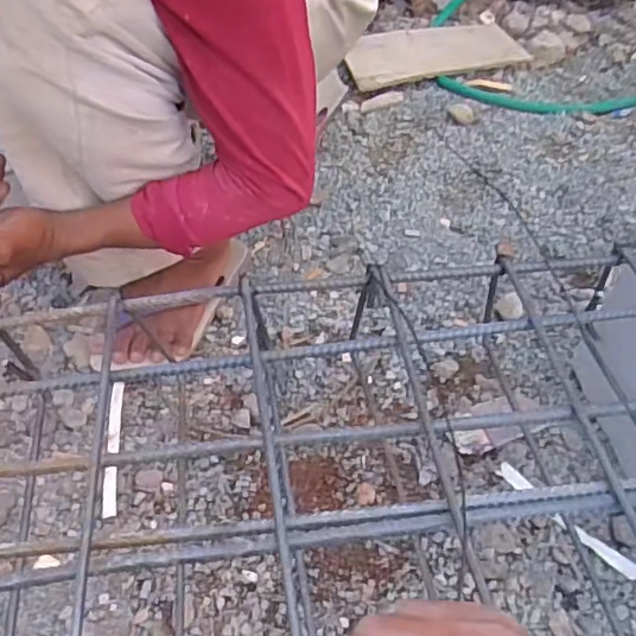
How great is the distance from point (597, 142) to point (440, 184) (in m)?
0.29

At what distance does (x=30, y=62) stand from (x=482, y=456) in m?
0.55

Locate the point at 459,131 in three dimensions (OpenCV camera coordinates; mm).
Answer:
(237, -313, 1114)

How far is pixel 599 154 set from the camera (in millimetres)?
1056

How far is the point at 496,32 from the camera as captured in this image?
4.148ft

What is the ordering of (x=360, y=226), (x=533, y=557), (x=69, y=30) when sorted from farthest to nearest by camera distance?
(x=360, y=226), (x=533, y=557), (x=69, y=30)

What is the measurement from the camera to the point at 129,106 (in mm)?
555

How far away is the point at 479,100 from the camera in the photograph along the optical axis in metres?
1.16

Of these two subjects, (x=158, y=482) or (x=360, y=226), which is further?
(x=360, y=226)

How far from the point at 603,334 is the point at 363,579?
0.35 m

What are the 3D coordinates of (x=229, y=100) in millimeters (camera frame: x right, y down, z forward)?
(-74, -183, 558)

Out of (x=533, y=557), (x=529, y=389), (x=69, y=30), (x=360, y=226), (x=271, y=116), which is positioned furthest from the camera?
(x=360, y=226)

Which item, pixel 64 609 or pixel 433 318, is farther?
pixel 433 318

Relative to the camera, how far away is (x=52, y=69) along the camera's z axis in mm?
498

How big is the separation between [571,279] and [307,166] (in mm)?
425

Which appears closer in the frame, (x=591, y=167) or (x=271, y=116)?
(x=271, y=116)

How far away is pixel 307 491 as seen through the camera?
68.2cm

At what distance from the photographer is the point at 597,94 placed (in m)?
1.18

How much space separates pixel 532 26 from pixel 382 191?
59.8cm

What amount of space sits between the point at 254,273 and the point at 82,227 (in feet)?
0.95

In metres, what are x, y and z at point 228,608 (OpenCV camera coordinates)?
(-0.082, 0.265, 0.608)

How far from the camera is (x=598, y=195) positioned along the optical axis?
0.98 m

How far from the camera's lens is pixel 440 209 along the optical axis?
971 mm
